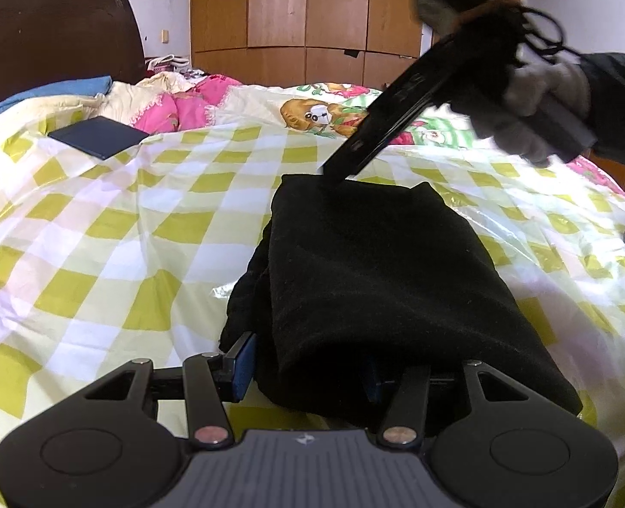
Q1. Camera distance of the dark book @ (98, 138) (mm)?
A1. 526 mm

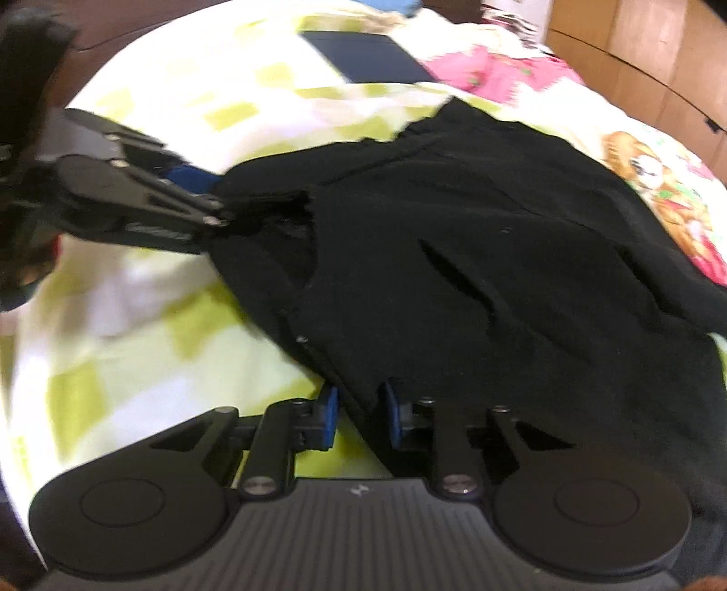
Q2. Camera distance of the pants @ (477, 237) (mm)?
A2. 187 mm

